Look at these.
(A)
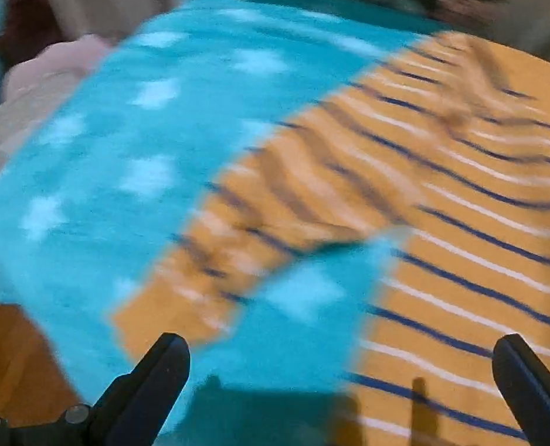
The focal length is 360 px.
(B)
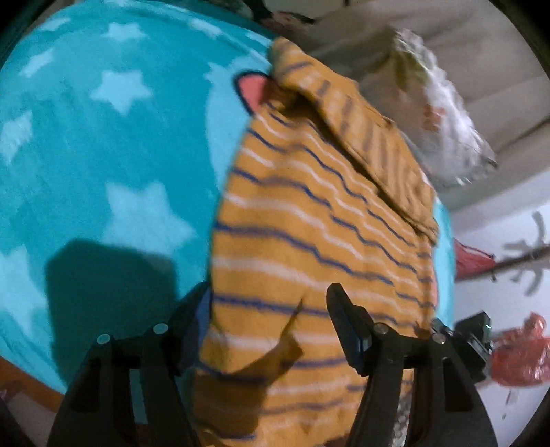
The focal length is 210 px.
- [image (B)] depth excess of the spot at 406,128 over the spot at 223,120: 229 millimeters
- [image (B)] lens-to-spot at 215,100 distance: 152 millimeters
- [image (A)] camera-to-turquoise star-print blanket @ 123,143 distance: 279 millimeters
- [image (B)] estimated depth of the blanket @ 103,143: 96 millimeters
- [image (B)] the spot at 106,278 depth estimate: 86 millimeters
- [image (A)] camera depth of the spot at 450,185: 217 millimeters
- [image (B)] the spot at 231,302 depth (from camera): 108 millimeters
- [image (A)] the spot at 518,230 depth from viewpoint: 190 millimeters
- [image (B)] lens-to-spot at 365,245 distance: 200 millimeters
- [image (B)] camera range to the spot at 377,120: 339 millimeters
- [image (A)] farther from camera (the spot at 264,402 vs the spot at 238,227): the spot at 238,227
